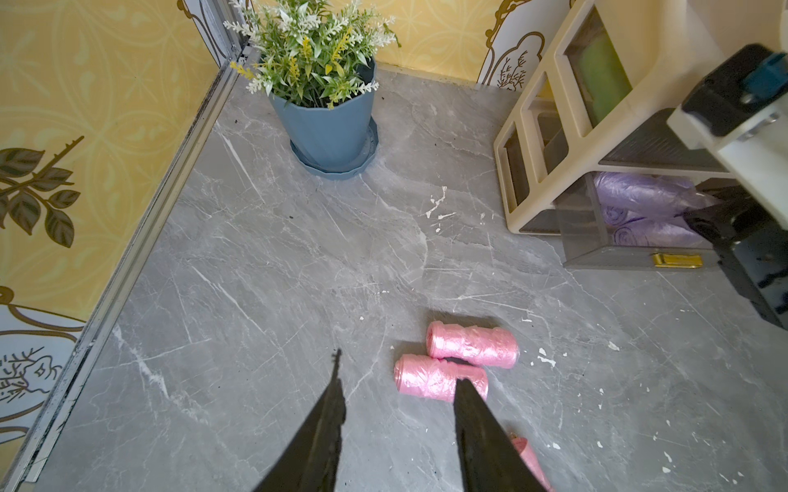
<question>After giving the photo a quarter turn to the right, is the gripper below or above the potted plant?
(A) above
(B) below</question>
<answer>B</answer>
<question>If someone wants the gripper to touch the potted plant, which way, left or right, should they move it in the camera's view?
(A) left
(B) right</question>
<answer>A</answer>
